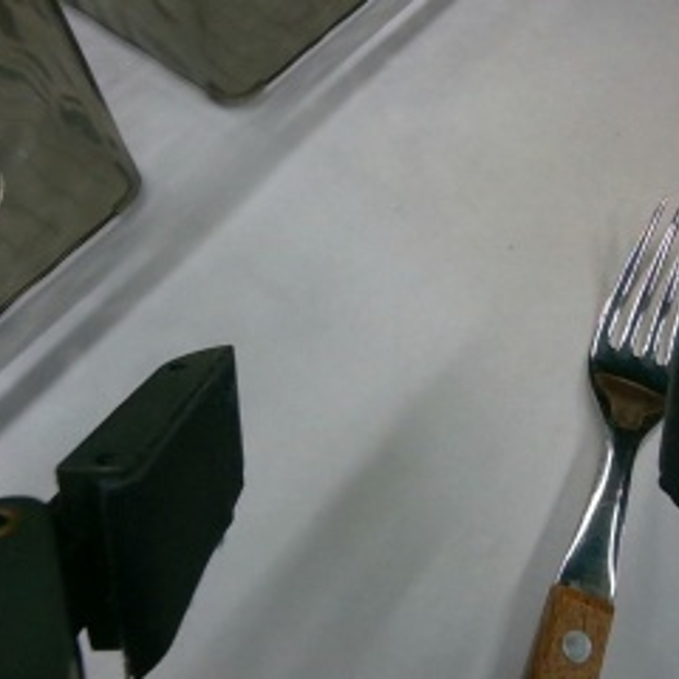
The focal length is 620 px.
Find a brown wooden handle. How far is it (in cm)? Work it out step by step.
Position in the image: (578, 615)
Edge pixels: (540, 630), (603, 646)
Apparent size = sqrt((603 - 540)^2 + (646 - 630)^2) = 65 px
Physical size: about 1.3 cm
Distance = focal length * physical size / apparent size = 620 * 1.3 / 65 = 12.4 cm
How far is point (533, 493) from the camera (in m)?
0.150
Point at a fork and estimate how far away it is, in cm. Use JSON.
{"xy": [646, 312], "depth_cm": 17.2}
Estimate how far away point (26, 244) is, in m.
0.153
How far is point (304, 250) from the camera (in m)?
0.175
